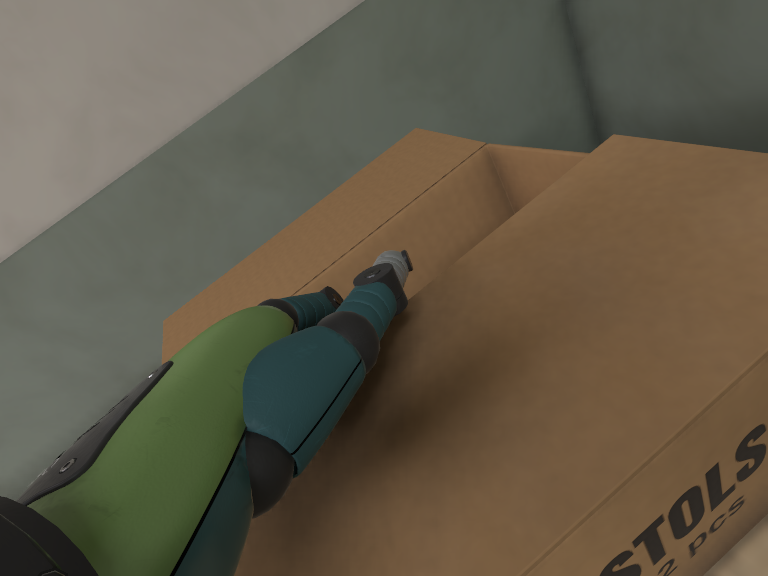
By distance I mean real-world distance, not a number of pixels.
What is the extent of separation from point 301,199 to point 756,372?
0.49m

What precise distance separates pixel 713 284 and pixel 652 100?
576 millimetres

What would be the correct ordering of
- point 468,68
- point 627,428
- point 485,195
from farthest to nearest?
point 468,68 → point 485,195 → point 627,428

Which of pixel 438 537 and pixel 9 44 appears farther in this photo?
pixel 9 44

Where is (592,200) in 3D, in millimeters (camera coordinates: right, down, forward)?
(91, -38, 172)

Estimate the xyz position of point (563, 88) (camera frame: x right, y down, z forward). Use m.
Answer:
(0.280, -0.311, 0.619)

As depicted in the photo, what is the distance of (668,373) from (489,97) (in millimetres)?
559

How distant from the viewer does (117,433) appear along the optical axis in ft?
0.26

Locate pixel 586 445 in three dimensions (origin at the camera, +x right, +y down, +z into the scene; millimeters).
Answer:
(56, 43, 109)

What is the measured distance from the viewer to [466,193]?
0.30 meters

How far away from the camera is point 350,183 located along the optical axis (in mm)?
369

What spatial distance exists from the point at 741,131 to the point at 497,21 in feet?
1.10

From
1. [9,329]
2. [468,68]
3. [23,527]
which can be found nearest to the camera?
[23,527]

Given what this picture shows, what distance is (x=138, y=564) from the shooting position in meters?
0.06

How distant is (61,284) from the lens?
0.46m

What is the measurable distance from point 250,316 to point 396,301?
0.177 ft

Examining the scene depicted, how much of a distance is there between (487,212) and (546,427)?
0.23 metres

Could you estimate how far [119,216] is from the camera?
1.494 feet

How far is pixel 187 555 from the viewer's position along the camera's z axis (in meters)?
0.07

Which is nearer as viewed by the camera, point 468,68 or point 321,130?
point 321,130

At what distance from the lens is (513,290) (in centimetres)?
15.9

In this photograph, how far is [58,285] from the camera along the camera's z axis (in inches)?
18.00

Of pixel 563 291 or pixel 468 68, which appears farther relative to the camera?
pixel 468 68
